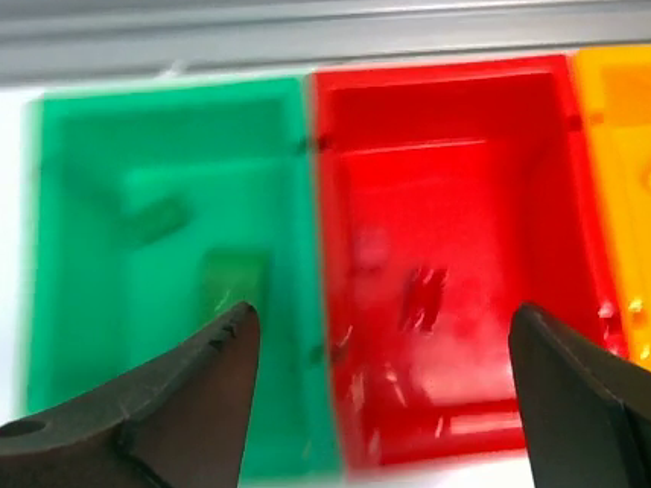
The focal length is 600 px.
**Question:** In the real world, how long is the red bin @ (461, 216)? Answer in millimetres. Digits only.
**Answer:** 175

**Question:** I'd like the distance from the camera to the red bin @ (461, 216). Answer in millimetres. Digits only.
**Answer:** 331

**Question:** Looking at the picture, what's the actual width of the red bin @ (461, 216)? Answer in millimetres. Digits only.
**Answer:** 117

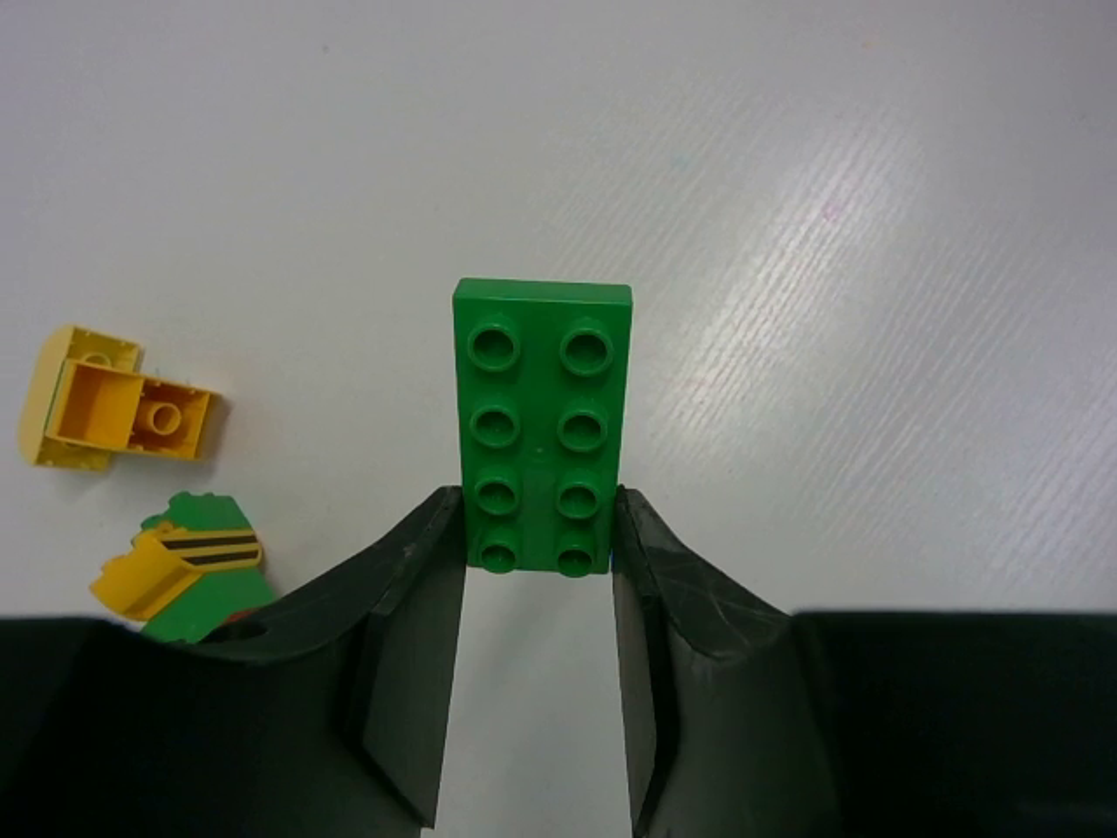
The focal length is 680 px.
**Question:** I'd like the distance from the camera to the green brick @ (541, 348). Answer in millimetres. Digits only.
**Answer:** 120

**Question:** Looking at the picture, what's the actual width of the green brick @ (541, 348)? Answer in millimetres. Digits only.
**Answer:** 30

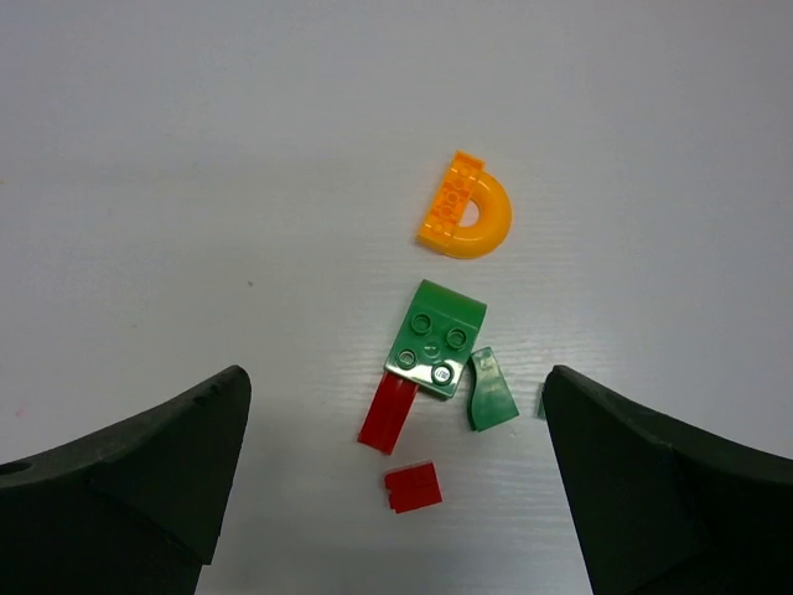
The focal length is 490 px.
**Question:** I'd like the distance from the camera to the small green brick @ (430, 352). Answer in millimetres. Digits only.
**Answer:** 199

**Question:** Looking at the picture, what's the actual width of the small green brick @ (430, 352)? Answer in millimetres. Digits only.
**Answer:** 30

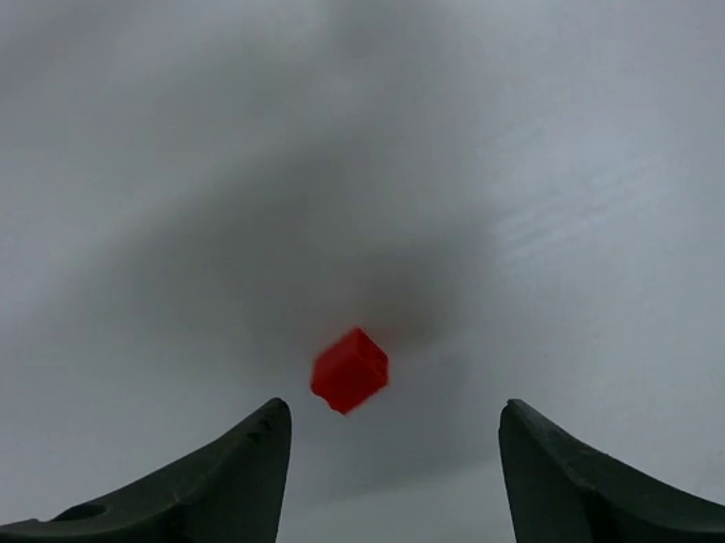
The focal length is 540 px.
**Question:** I'd like the distance from the camera to the small red brick @ (350, 370). Answer in millimetres. Digits only.
**Answer:** 165

**Question:** Looking at the picture, what's the actual width of the small red brick @ (350, 370)? Answer in millimetres. Digits only.
**Answer:** 25

